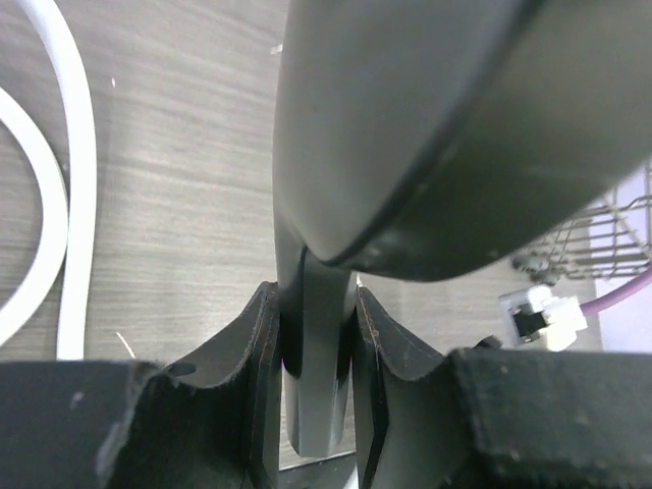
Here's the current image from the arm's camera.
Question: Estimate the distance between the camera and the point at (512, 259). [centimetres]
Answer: About 56.3 cm.

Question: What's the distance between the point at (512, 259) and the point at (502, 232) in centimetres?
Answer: About 55.5 cm.

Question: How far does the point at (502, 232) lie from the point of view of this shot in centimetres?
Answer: About 6.2 cm.

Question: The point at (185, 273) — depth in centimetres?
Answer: About 29.5 cm.

